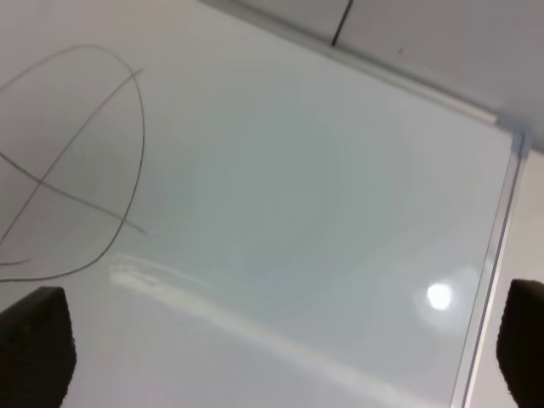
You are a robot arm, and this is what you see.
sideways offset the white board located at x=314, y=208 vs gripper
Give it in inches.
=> 1.7 inches to the right
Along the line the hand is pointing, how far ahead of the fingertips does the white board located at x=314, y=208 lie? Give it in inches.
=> 15.8 inches
